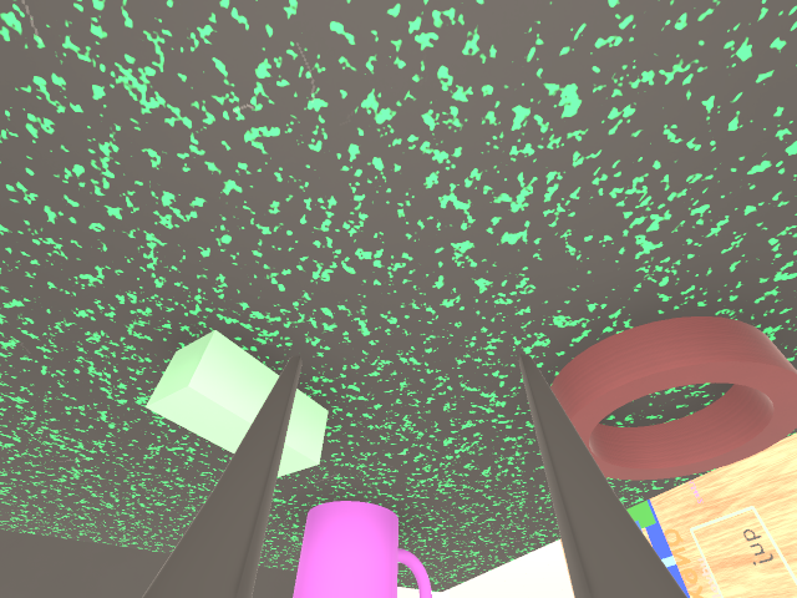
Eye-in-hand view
**left or right to line up w/ the mug?**
left

**In this picture, how far from the camera is the mug, in m?**
approximately 0.287m

**Is the spot at pixel (542,269) on the left or right of the gripper as seen in the photo?**
right

